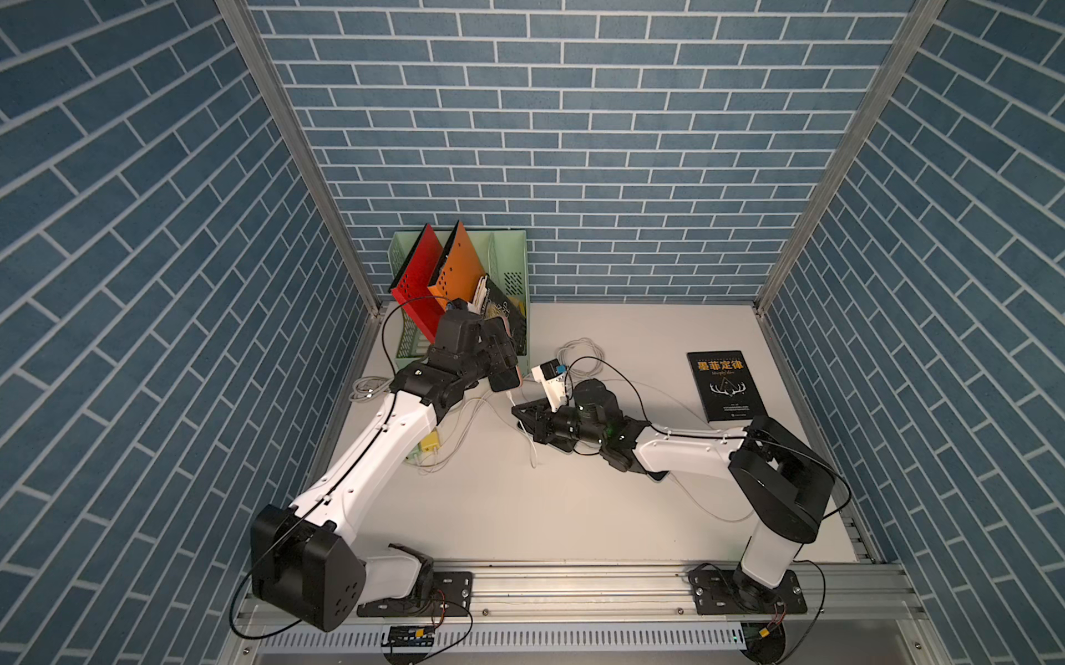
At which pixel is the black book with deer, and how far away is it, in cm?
(728, 371), 106.2 cm
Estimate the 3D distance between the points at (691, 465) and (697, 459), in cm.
2.3
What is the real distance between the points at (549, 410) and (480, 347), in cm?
17.0
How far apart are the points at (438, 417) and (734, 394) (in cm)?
76.9
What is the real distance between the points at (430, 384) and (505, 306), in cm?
50.9
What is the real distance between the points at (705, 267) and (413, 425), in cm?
95.3
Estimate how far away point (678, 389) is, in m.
1.046
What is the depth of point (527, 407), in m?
0.786
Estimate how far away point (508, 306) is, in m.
1.038
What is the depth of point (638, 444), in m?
0.639
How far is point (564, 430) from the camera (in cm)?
73.9
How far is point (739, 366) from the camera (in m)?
1.078
